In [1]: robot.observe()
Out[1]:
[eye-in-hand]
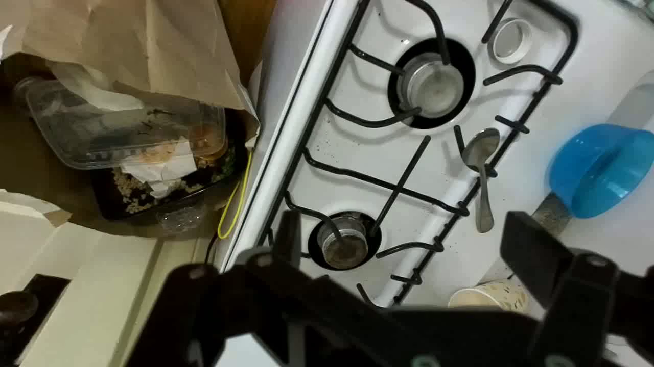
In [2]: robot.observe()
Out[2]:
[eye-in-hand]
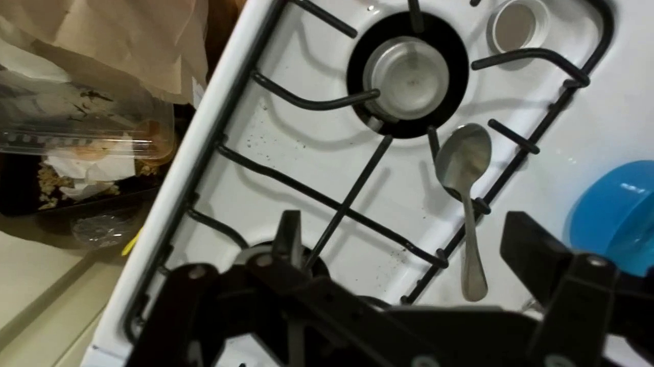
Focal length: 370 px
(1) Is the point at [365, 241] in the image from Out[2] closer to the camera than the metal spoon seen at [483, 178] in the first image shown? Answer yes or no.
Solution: Yes
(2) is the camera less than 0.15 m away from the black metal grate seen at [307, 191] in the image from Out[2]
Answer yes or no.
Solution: No
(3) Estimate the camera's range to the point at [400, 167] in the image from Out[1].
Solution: 0.460 m
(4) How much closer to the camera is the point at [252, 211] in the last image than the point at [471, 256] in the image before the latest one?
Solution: 0.179 m
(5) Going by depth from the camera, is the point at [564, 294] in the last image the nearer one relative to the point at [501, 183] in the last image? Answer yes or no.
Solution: Yes
